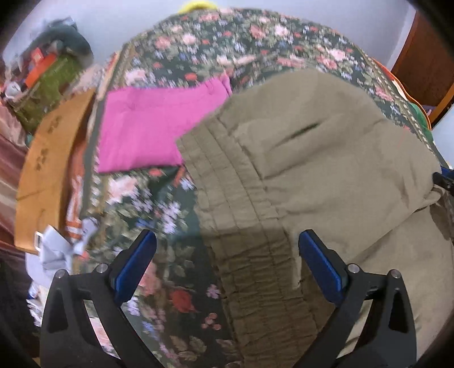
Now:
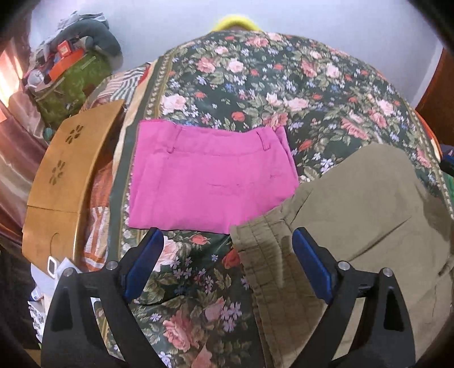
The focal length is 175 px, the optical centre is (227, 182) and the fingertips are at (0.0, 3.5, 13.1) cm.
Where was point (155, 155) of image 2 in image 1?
[119, 114]
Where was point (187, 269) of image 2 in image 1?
[146, 201]
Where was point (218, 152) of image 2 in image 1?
[172, 103]
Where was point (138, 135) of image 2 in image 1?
[107, 103]
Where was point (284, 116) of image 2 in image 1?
[231, 69]
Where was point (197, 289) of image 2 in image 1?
[158, 222]
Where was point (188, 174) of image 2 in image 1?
[147, 122]
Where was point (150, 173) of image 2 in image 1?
[116, 127]
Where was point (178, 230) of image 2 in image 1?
[138, 168]
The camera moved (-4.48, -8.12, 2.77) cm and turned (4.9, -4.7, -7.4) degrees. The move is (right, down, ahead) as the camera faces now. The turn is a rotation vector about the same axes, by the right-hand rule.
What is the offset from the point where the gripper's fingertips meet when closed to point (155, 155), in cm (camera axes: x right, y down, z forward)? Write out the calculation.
Match in image 1: (119, 114)
Lens distortion: too large to triangulate
Depth: about 24.5 cm
Right of the camera: about -10.9 cm
Down from the camera: about -4.1 cm
Offset = (right, down, depth) - fingertips = (-10.9, -4.1, 24.5) - (0.0, 3.5, 13.1) = (-10.9, -7.6, 11.4) cm
Would the fingertips close on that exact spot? no
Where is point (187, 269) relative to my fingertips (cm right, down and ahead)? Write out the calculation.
Match in image 1: (146, 201)
Lens distortion: too large to triangulate
Depth: about 20.5 cm
Right of the camera: about -5.4 cm
Down from the camera: about 11.5 cm
Offset = (right, down, depth) - fingertips = (-5.4, 11.5, 20.5) - (0.0, 3.5, 13.1) = (-5.4, 8.0, 7.4) cm
Would the fingertips close on that exact spot? no
